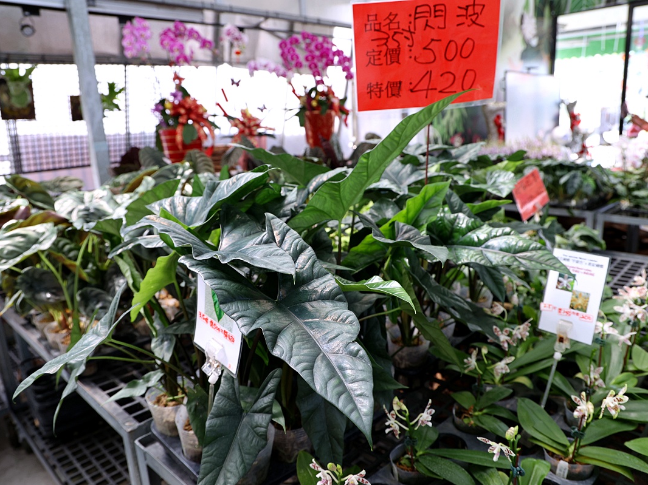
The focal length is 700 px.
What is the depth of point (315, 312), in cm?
77.5
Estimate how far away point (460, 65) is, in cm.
112.9
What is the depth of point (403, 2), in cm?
111.4
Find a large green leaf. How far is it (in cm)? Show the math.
Position in the image: (301, 323)
Edges: (191, 258), (371, 430)
Size in the image = sqrt((371 - 191)**2 + (430 - 258)**2) = 249 px
True size ~ 26.9 cm
Depth = focal length * true size / size in the image = 700 * 26.9 / 249 = 75.6 cm
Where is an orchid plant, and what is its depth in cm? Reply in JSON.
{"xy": [583, 433], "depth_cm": 94.6}
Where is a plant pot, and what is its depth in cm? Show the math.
Position in the image: (186, 435)
Edges: (177, 406), (196, 462)
Size in the image = sqrt((196 - 177)**2 + (462 - 406)**2) = 59 px
True size ~ 8.2 cm
Depth = focal length * true size / size in the image = 700 * 8.2 / 59 = 97.3 cm
